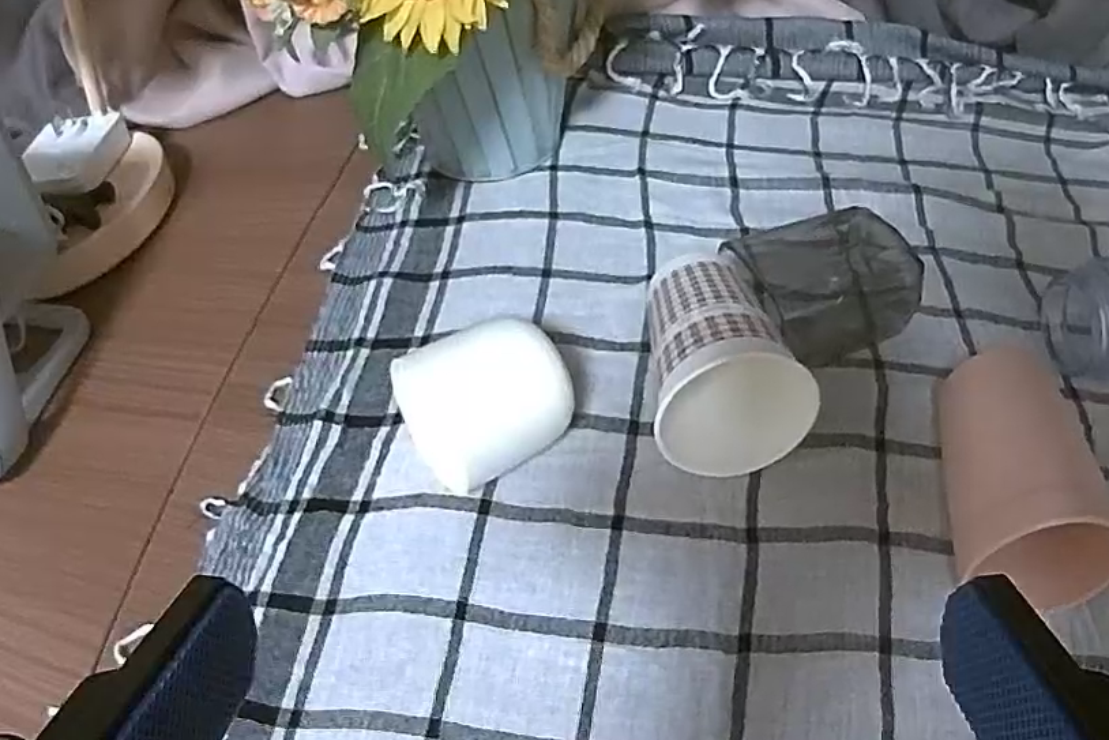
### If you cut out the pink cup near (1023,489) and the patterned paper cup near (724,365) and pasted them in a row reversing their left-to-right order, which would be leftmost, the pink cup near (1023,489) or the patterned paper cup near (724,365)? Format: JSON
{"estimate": "the pink cup"}

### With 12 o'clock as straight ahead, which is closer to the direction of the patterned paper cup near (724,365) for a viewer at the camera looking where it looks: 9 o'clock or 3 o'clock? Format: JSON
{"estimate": "3 o'clock"}

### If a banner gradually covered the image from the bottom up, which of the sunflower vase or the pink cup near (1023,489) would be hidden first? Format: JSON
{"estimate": "the pink cup"}

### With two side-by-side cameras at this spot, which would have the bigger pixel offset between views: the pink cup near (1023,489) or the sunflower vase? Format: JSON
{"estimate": "the pink cup"}

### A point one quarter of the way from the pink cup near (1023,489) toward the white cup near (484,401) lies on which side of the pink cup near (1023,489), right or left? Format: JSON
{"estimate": "left"}

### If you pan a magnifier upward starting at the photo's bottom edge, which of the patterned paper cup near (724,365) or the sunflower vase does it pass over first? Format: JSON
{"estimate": "the patterned paper cup"}

